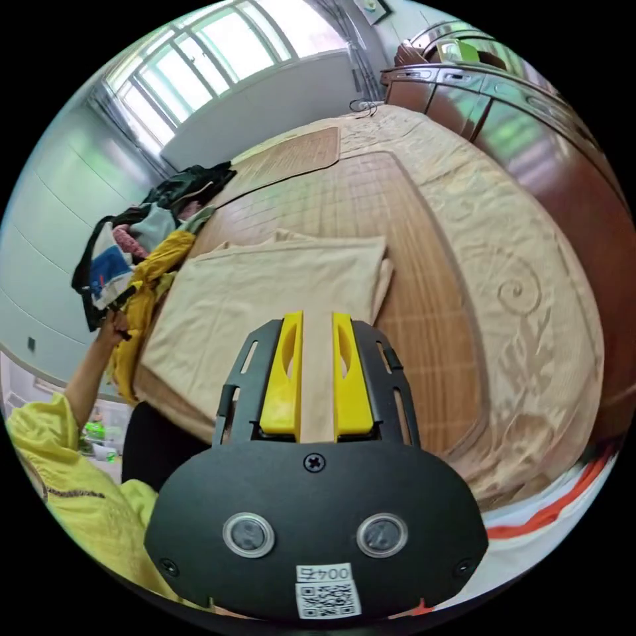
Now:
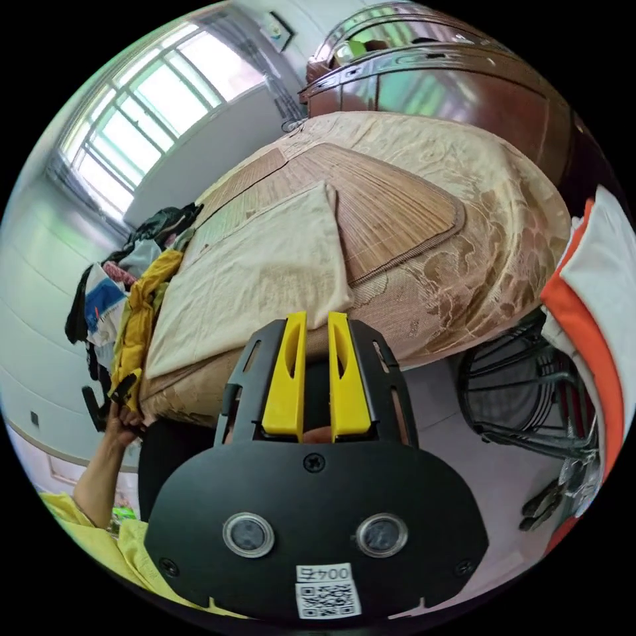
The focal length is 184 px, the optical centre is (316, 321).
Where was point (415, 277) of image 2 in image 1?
hidden
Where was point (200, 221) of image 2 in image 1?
[223, 199]
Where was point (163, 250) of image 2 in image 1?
[176, 226]
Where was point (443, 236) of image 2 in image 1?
hidden
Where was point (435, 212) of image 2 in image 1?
[449, 419]
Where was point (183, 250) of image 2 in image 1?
[196, 233]
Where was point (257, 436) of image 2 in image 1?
on the gripper
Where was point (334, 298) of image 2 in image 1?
hidden
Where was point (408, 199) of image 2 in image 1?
[439, 372]
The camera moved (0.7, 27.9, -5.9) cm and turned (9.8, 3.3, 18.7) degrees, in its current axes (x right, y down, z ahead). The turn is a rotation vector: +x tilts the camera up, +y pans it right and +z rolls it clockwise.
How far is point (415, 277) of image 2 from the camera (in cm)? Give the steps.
In image 1: hidden, so can't triangulate
Depth by eye ≈ 22.7 cm
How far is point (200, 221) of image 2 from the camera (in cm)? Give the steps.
In image 1: (223, 199)
Lens distortion: too large to triangulate
Depth by eye ≈ 87.0 cm
